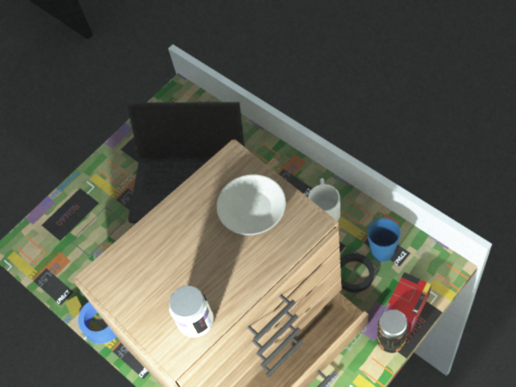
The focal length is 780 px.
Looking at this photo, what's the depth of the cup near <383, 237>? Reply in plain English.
The cup near <383, 237> sits about 2.04 m away.
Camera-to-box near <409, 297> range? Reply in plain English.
I'd estimate 1.90 m.
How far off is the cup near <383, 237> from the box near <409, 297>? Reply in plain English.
Roughly 0.20 m.
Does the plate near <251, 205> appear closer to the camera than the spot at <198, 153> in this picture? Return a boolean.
true
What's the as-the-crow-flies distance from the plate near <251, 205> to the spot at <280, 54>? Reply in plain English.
Around 2.05 m, point to point.
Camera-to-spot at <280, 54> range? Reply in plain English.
3.61 m, roughly.
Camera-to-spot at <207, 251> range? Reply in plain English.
1.64 m or so.
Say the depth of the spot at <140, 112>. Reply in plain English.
That's 2.16 m.
